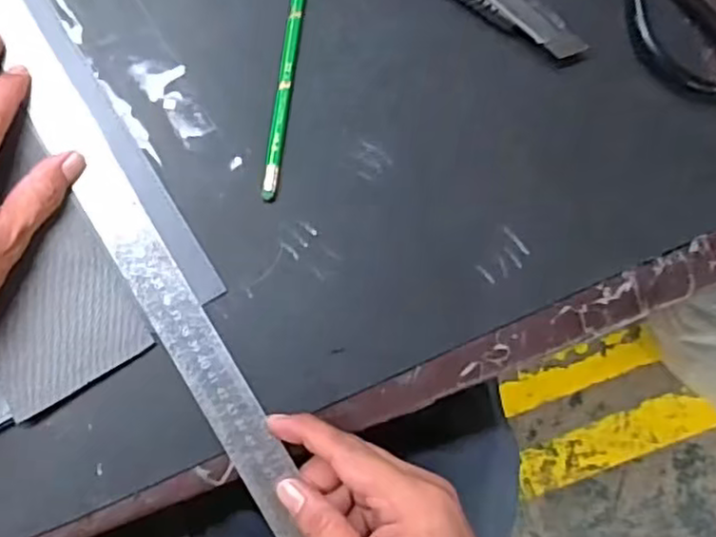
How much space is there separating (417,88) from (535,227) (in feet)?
0.346

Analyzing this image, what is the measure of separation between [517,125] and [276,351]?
19.5 centimetres

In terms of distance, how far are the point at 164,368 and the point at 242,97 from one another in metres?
0.159

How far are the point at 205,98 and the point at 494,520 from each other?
35.9cm

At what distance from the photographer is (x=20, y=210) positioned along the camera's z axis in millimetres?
321

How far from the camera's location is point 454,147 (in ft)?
1.363

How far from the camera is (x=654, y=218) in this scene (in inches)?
17.72

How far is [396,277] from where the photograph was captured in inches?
15.75

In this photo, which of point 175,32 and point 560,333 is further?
point 560,333

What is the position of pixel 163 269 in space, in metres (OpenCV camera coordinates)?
(-0.107, 0.001, 0.362)

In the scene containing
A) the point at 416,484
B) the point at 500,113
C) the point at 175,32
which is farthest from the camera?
the point at 500,113

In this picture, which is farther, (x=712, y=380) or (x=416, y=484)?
(x=712, y=380)

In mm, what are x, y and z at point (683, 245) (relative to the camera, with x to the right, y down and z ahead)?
(187, -13, 455)

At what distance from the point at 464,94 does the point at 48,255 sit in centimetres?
25.5

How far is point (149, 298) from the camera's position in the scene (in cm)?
35.9

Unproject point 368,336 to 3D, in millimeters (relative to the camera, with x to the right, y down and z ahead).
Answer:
(3, 39, 393)

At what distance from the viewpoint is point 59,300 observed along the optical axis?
346 mm

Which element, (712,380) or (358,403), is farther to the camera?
(712,380)

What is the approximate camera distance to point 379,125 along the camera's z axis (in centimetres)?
40.4

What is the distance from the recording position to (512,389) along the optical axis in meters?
1.277

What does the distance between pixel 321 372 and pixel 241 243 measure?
0.084 meters

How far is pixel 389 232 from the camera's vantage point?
40.2 cm

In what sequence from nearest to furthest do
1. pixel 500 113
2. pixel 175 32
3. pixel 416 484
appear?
1. pixel 416 484
2. pixel 175 32
3. pixel 500 113
